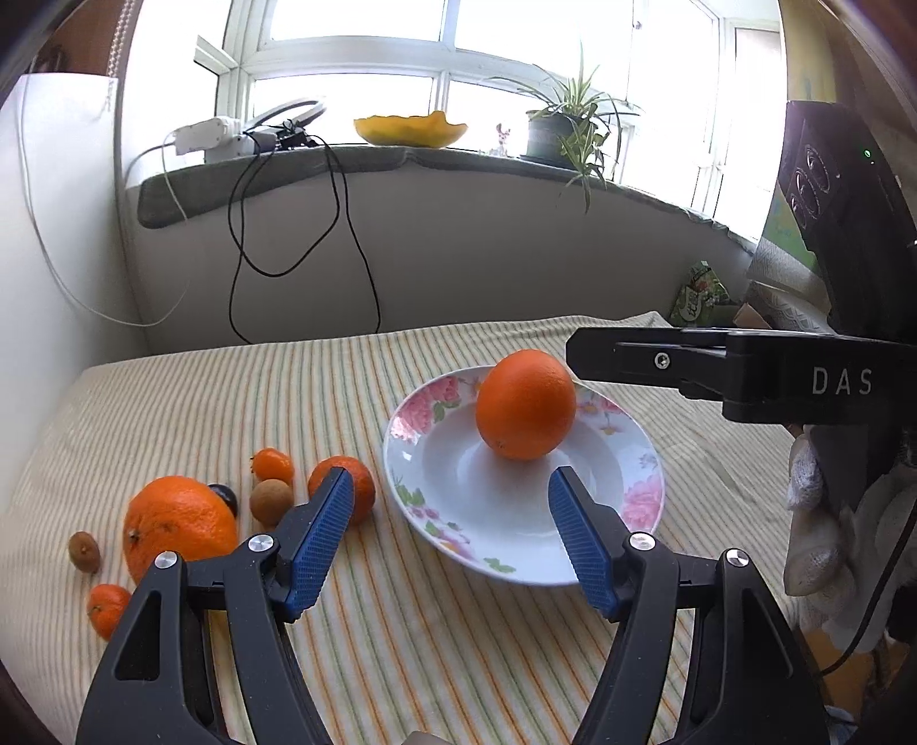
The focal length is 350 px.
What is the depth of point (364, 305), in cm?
53.9
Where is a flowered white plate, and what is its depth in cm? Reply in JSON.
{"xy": [459, 499], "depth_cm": 19.7}
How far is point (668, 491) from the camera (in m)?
0.219
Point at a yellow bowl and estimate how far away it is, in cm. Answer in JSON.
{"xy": [410, 129], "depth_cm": 41.8}
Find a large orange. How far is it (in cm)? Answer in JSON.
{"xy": [525, 413], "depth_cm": 19.6}
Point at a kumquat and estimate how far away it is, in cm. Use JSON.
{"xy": [274, 465], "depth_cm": 18.7}
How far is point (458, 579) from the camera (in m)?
0.162
